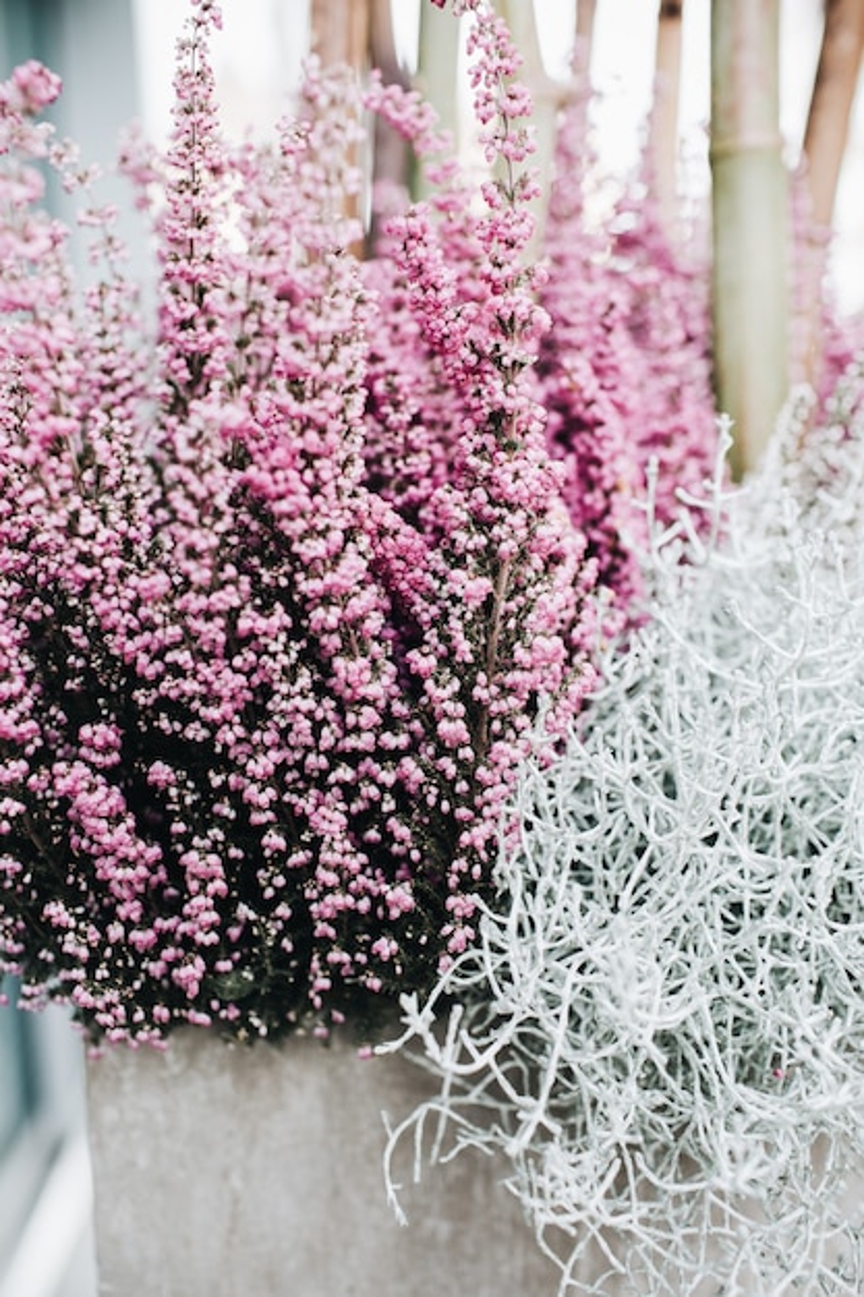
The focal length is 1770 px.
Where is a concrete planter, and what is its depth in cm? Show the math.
Pixel: (286, 1184)
Edge pixels: (92, 1134), (556, 1271)
Apparent size = sqrt((556 - 92)^2 + (1271 - 1134)^2) = 484 px
Physical size: about 17.0 cm
Depth = focal length * physical size / apparent size = 1770 * 17.0 / 484 = 62.2 cm
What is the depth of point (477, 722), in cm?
56.8
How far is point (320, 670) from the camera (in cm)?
57.3
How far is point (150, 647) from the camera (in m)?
0.564
